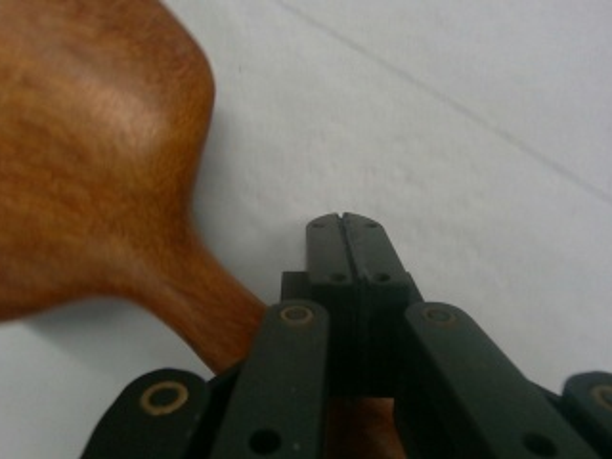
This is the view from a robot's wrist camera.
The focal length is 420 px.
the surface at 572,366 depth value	110 millimetres.
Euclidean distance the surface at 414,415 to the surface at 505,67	96 millimetres.
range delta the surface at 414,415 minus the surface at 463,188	-45 millimetres.
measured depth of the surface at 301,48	119 millimetres.
